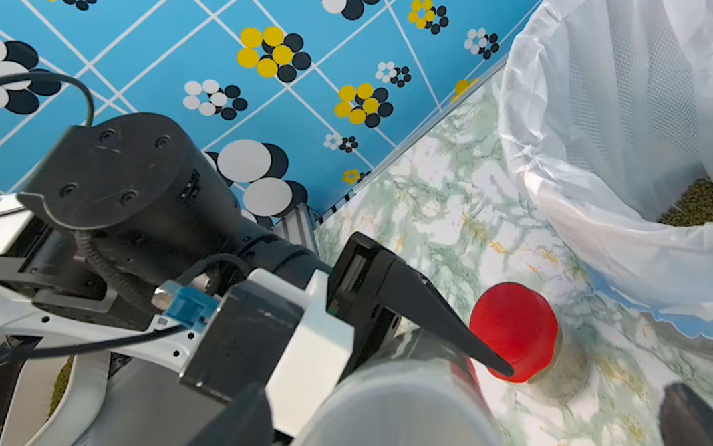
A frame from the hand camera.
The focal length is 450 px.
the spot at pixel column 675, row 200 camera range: 414 millimetres
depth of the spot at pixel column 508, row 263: 524 millimetres
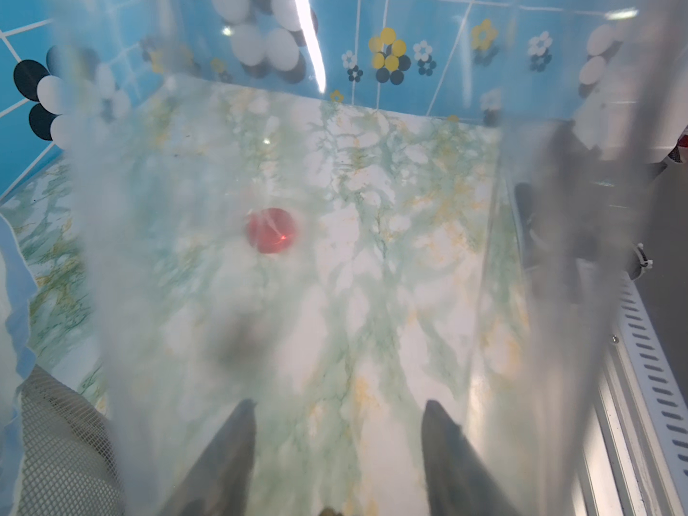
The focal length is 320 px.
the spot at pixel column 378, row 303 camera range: 378 millimetres
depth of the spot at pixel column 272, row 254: 405 millimetres
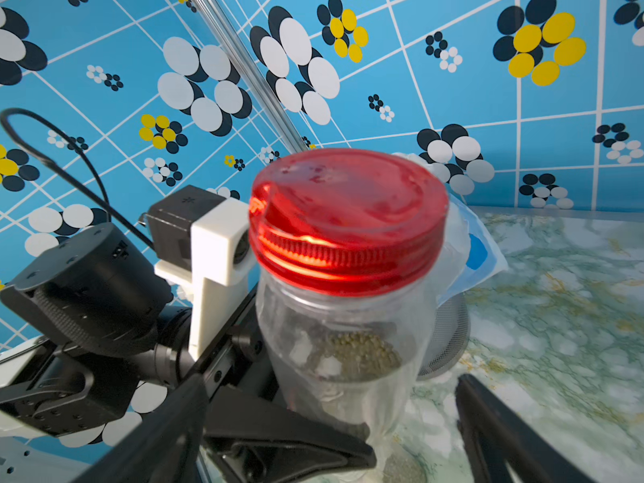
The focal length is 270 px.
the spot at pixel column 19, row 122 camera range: 501 millimetres
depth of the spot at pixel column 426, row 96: 520 millimetres
